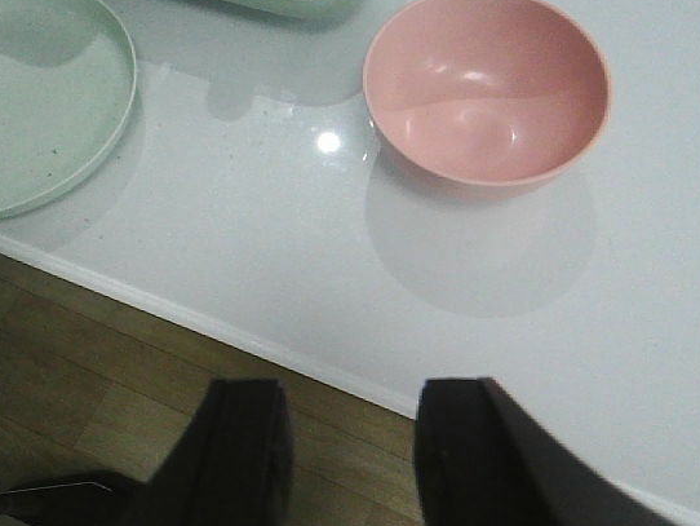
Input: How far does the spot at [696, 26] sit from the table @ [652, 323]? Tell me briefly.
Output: Looks like 8.9 inches.
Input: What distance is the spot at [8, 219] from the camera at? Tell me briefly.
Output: Somewhere near 14.7 inches.
